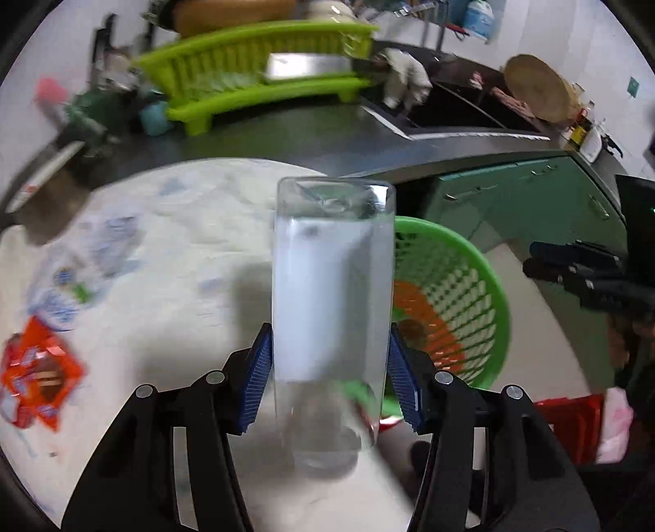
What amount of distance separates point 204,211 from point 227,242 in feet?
0.169

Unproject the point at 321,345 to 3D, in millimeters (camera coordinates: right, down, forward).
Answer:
(-4, 34, 103)

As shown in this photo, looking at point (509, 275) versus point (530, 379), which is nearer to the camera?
point (530, 379)

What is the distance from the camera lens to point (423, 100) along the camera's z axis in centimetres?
39.6

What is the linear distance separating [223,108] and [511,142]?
0.640 meters

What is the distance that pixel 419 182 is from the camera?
1.368 feet

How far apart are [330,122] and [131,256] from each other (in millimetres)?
356

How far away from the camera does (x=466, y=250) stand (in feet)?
1.087

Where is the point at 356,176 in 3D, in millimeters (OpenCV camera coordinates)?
(34, -110, 301)

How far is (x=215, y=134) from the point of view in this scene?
1.155ft

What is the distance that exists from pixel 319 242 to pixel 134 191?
0.323 meters

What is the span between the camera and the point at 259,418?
0.146m

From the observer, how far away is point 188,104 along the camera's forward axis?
0.298 m

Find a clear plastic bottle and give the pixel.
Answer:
(332, 295)

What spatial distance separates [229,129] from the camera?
361 millimetres

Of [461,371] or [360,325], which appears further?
[461,371]

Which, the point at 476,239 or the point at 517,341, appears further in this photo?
the point at 517,341

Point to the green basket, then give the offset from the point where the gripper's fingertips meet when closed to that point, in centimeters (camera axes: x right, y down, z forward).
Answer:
[487, 287], offset (22.7, -0.3, 18.1)

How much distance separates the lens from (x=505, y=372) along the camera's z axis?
2.908ft
